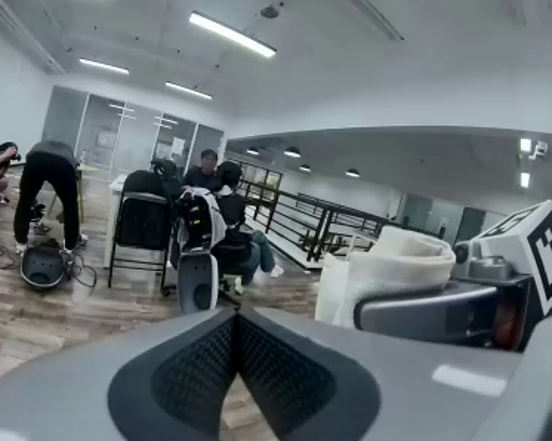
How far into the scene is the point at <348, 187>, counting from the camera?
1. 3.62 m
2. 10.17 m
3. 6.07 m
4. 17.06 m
3
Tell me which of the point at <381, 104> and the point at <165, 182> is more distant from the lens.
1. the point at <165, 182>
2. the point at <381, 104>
2
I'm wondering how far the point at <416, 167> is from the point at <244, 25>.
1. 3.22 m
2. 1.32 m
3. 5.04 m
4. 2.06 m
3
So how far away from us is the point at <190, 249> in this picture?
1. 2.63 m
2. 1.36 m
2
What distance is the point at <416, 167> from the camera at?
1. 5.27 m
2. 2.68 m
1
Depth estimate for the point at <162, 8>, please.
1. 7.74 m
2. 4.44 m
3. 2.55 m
3
